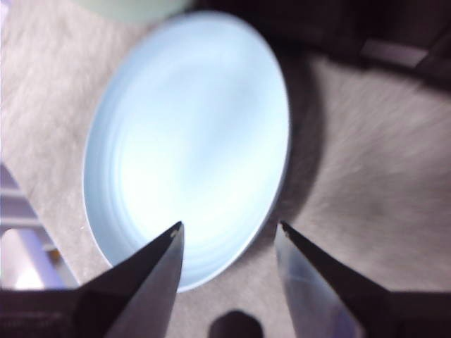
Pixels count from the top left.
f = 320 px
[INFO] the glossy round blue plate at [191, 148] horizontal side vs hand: Left.
